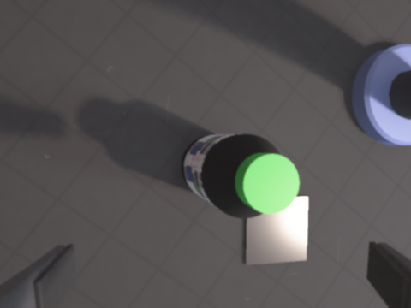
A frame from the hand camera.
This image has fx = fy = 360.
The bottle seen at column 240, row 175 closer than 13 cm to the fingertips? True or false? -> true
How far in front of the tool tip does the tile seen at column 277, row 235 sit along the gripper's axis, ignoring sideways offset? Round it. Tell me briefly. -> Around 17 cm forward.
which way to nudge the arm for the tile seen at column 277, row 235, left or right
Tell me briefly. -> Right, I think.
